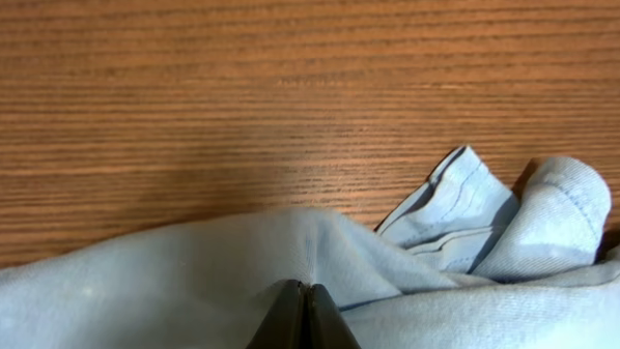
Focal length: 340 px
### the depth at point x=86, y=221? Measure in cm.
11.9 cm

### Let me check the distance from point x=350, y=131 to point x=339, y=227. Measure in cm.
4.1 cm

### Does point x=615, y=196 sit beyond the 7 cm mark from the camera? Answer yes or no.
Yes

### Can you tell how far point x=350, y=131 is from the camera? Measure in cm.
13.9 cm

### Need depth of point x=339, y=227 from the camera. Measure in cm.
12.5 cm

